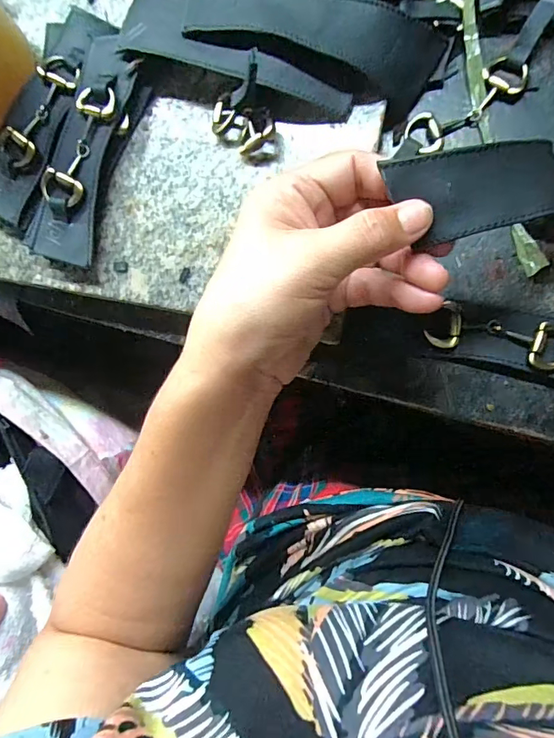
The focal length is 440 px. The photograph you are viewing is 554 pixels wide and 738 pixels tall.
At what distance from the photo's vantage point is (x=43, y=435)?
0.355 m

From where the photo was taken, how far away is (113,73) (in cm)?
26.3

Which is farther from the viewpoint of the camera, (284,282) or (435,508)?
(435,508)

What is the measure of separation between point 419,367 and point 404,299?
0.065 metres

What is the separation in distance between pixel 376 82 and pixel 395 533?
27.3cm

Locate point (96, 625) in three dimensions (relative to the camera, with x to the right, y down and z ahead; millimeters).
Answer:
(-101, 143, 245)

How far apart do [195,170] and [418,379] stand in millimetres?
181

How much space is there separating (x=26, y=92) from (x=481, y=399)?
335 mm

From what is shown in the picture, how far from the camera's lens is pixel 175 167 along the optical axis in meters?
0.266

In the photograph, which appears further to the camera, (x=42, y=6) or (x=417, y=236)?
(x=42, y=6)

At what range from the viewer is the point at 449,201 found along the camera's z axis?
0.182 m

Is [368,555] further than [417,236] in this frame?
Yes

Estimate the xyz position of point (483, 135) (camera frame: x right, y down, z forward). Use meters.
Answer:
(0.118, -0.134, 0.250)

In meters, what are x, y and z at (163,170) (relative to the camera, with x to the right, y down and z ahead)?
(-0.069, -0.121, 0.268)

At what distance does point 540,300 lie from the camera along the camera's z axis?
0.240 m

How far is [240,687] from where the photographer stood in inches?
7.63

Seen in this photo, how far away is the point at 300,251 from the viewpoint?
0.176 m

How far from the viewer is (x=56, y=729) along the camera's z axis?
180 mm

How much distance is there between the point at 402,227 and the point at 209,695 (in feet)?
0.723

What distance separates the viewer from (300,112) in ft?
0.825

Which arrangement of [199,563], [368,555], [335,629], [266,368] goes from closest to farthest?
[266,368], [335,629], [199,563], [368,555]

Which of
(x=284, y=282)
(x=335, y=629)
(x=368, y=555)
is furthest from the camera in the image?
(x=368, y=555)

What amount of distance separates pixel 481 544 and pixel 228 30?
1.107 ft
